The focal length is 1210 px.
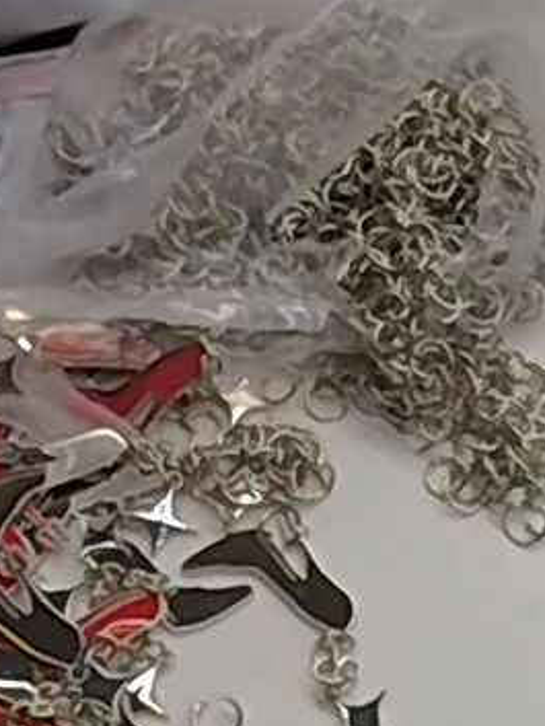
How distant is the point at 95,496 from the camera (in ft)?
1.09

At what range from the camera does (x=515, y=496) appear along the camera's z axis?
32.0 cm

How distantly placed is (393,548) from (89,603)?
0.265ft

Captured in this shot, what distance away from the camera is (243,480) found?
1.085 ft

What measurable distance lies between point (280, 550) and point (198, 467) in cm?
3.3

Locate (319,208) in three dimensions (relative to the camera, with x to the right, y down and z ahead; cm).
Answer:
(1.4, -4.4, 35.3)

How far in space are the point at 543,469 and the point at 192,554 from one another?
97mm

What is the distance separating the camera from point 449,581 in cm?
31.3

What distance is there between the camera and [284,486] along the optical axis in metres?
0.33

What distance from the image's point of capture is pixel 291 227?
13.86 inches

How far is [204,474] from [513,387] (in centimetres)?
8.9

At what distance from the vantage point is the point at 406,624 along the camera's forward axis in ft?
1.01

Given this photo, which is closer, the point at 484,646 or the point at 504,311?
the point at 484,646

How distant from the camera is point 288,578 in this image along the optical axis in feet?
1.04

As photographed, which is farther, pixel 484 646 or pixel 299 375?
pixel 299 375

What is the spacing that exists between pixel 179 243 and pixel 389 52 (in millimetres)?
88

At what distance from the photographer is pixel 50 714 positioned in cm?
29.9

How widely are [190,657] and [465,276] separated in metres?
0.12

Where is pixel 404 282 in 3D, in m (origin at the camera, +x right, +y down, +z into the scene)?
(0.036, -0.021, 0.325)

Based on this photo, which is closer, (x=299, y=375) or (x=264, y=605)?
(x=264, y=605)

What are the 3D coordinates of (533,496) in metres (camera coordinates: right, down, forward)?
(0.071, 0.036, 0.320)
